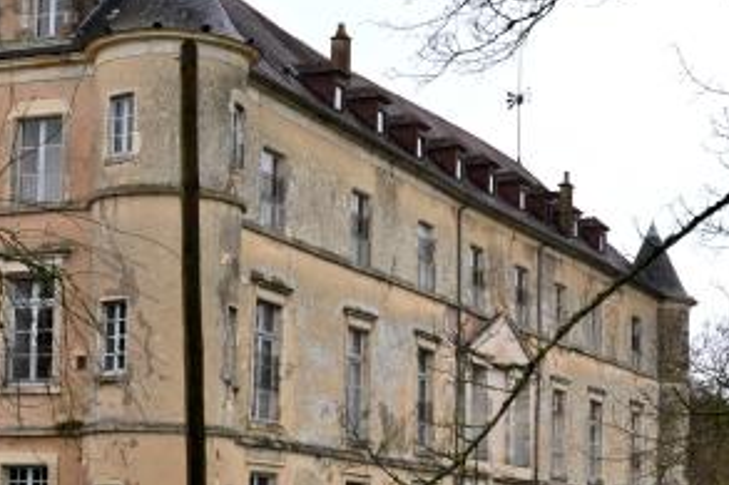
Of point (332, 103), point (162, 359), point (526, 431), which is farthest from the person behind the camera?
point (526, 431)

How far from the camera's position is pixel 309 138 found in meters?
27.8

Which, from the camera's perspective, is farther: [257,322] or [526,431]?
[526,431]

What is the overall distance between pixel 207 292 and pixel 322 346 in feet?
14.0

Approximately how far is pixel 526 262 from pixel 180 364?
52.7 ft

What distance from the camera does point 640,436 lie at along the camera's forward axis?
6.90 meters

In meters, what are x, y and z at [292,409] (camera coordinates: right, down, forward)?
(-1.18, 2.72, 26.49)

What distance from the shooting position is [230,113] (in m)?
24.4

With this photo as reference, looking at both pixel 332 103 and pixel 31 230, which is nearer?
pixel 31 230

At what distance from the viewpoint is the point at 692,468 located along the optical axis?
7017 millimetres

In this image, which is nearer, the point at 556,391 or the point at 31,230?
the point at 31,230

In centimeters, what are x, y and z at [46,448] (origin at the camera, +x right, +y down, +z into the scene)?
(-481, 311, 2434)

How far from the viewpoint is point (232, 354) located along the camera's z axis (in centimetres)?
2430

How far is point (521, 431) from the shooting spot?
3667cm

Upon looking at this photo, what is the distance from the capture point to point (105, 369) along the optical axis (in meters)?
23.3

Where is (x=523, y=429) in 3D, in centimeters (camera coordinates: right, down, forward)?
(360, 422, 3673)

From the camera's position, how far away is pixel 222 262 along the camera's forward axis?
2416 cm

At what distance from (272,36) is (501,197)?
8.36 meters

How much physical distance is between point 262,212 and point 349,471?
5.05 m

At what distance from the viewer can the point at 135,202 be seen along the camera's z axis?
932 inches

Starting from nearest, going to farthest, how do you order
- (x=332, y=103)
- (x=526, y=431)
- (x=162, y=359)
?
(x=162, y=359), (x=332, y=103), (x=526, y=431)

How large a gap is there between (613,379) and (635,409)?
35.2m

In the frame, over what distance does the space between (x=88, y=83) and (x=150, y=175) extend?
2414 millimetres
